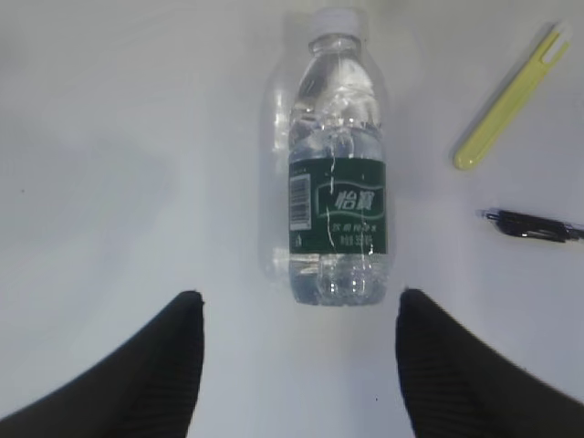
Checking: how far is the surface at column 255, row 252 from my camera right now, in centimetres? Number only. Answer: 30
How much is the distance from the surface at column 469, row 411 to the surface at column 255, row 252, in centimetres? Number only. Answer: 23
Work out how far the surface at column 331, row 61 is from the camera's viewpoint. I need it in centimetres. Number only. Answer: 27
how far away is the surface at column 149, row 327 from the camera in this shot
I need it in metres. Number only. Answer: 0.10
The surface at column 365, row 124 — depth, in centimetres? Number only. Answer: 26
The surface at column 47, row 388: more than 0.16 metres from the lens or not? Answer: yes
